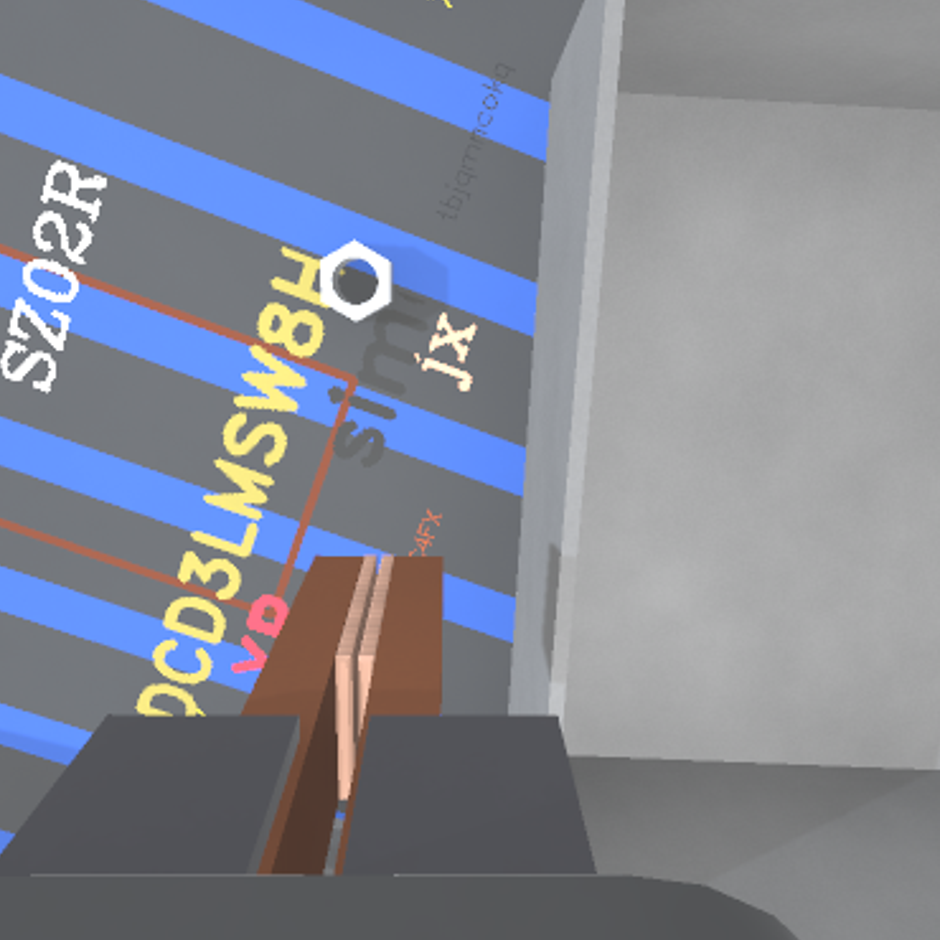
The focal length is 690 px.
With the gripper as reference, the bin at (918, 458) sits to the right.
With the gripper as reference, the nut sits to the left.
With the gripper as reference, the surface at (598, 62) sits to the right.
In the gripper's forward direction, the gap from the tips to the bin at (918, 458) measures 66 mm.
In the gripper's frame, the bin at (918, 458)'s up/down displacement from the approach line is 6 mm up.
